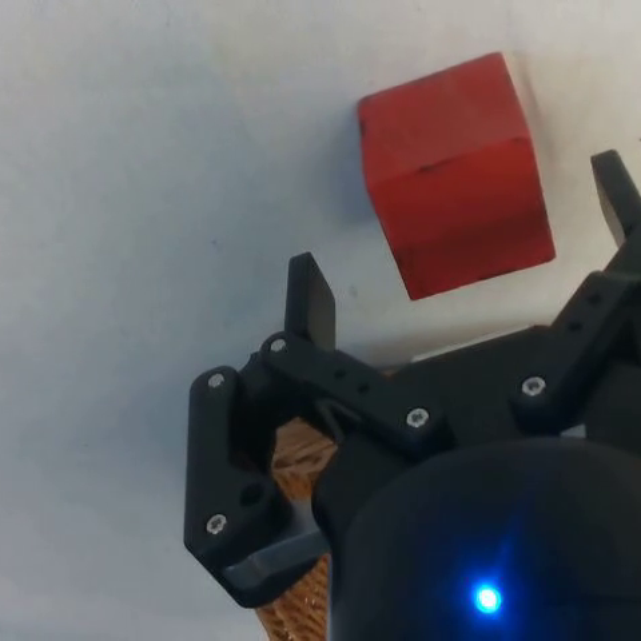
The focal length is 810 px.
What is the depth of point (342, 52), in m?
0.257
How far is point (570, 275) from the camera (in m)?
0.325
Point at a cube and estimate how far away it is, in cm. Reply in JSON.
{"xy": [457, 174], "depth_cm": 23.1}
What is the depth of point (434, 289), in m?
0.260
